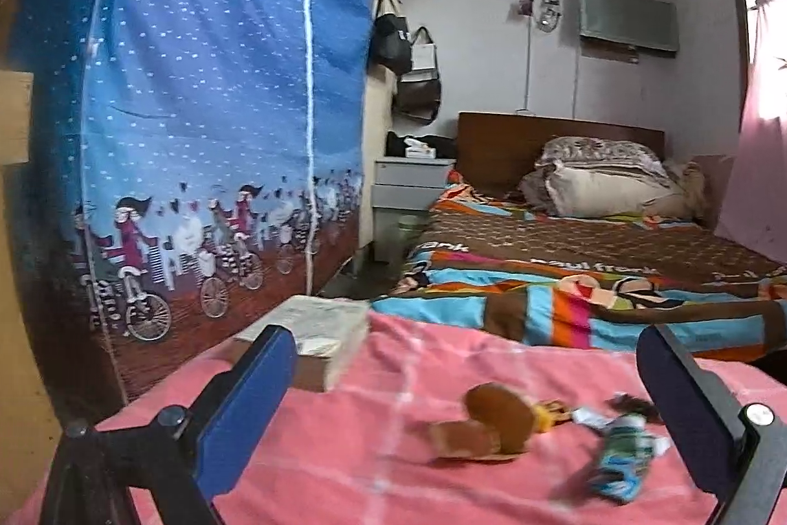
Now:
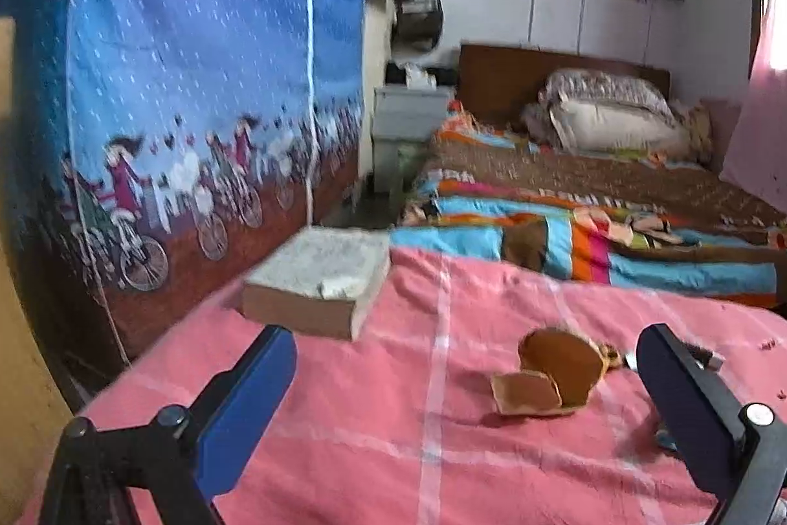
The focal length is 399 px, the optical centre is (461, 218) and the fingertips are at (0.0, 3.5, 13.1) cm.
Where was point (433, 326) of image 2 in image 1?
[398, 383]
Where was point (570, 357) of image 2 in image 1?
[504, 410]
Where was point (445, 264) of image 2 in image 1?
[417, 330]
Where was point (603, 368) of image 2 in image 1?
[546, 422]
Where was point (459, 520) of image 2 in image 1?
out of view
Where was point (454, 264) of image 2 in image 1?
[426, 330]
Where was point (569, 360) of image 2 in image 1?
[504, 412]
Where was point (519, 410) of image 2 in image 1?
[456, 453]
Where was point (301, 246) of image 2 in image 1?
[287, 311]
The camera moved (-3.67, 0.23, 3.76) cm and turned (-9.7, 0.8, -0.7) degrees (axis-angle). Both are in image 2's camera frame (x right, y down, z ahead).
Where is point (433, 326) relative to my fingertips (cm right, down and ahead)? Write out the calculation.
Same point in image 1: (398, 383)
Lens distortion: too large to triangulate
Depth ≈ 28.0 cm
Right of the camera ≈ -2.0 cm
Down from the camera ≈ 7.8 cm
Offset = (right, down, depth) − fingertips = (-2.0, 7.8, 28.0) − (0.0, 3.5, 13.1) = (-2.0, 4.3, 14.9) cm
Between the fingers? no
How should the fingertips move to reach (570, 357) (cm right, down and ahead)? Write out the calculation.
Same point in image 1: (504, 410)
Lens distortion: large, but it mostly cancels out here
Corrected for the turn = (504, 410) rotated by (9.7, -0.8, 0.7) degrees = (494, 333)
Disparity in x = 494 − 570 = -76 px
Pixels from centre = 494 − 461 = 33 px
Depth = (focal length × move right − pixels from centre × move ahead) / disparity = (399 × (-3.67) − 33 × 3.76) / (-76) = (-1464.33 − 124.08) / (-76) = -1588.41 / (-76) = 20.9 cm
Right of the camera ≈ 6.1 cm
Down from the camera ≈ 7.8 cm
Offset = (right, down, depth) − fingertips = (6.1, 7.8, 20.9) − (0.0, 3.5, 13.1) = (6.1, 4.3, 7.8) cm
Between the fingers? no
